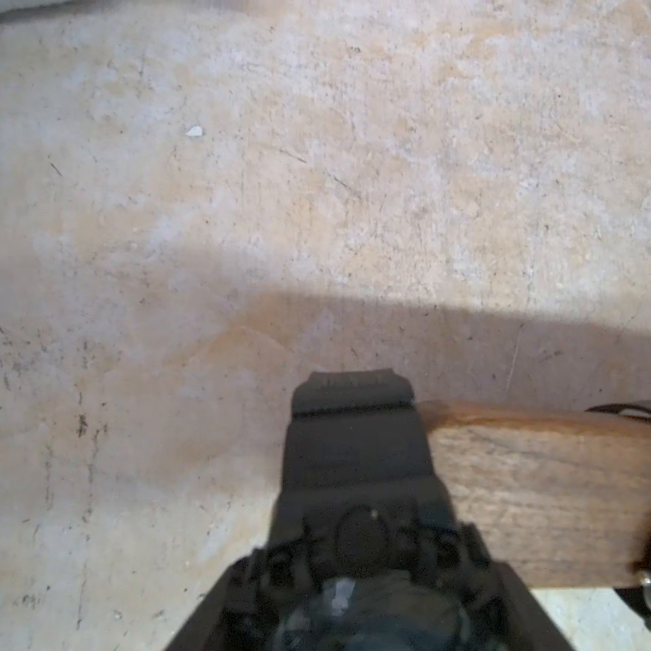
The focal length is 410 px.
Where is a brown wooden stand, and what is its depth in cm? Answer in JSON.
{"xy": [561, 483], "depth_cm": 11.5}
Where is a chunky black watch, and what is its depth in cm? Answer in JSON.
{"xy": [357, 613], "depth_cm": 6.9}
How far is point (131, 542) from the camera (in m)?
0.166
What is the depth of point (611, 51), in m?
0.264
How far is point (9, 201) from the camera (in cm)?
17.6
